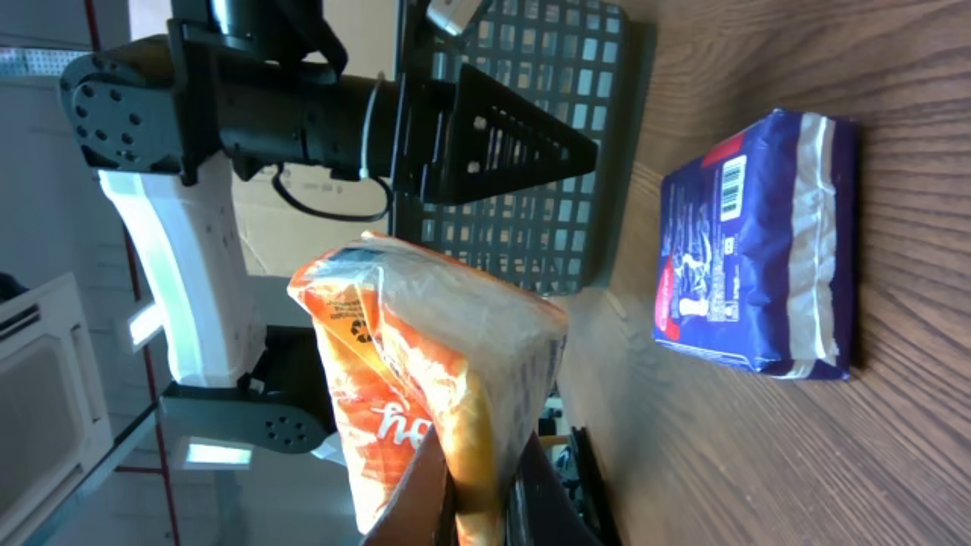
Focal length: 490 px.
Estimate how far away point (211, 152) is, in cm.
28.5
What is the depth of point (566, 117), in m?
0.547
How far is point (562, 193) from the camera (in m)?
0.578
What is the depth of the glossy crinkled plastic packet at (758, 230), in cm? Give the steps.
True size ~ 12.4 cm
Edge pixels: (751, 370), (765, 118)
Size in the image = sqrt((765 - 751)**2 + (370 - 118)**2) = 252 px
Distance from the camera = focal length * true size / size in the image = 490 * 12.4 / 252 = 24.1 cm
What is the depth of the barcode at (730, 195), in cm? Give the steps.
True size ~ 3.3 cm
Edge pixels: (728, 219), (734, 157)
Size in the image = sqrt((734 - 728)**2 + (219 - 157)**2) = 62 px
Distance from the camera = focal length * true size / size in the image = 490 * 3.3 / 62 = 26.1 cm
